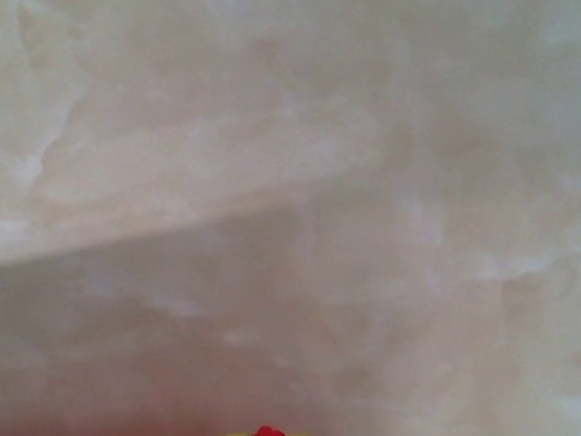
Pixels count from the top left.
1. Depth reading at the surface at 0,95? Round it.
6 inches
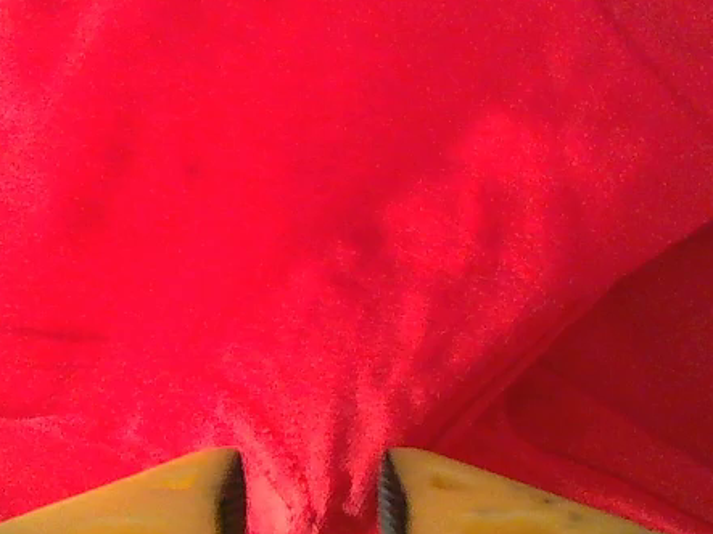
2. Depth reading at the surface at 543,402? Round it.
4 inches
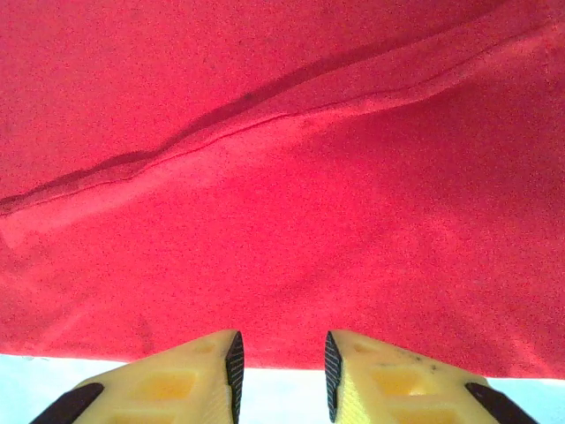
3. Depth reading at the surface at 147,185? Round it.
8 inches
